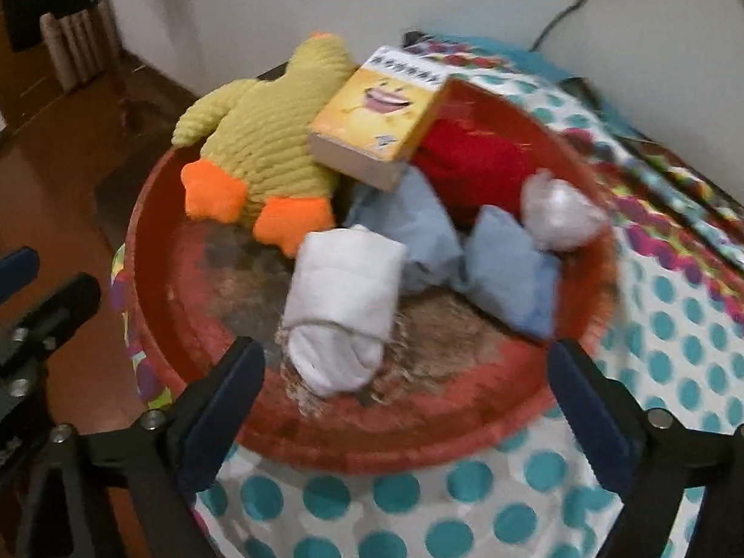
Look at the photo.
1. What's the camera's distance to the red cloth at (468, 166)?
22 cm.
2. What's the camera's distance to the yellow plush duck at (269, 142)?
20 cm.
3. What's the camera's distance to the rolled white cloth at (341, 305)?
17 cm.
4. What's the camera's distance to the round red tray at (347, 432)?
18 cm.
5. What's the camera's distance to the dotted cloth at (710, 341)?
21 cm.
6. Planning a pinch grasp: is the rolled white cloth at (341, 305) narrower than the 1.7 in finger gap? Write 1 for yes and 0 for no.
0
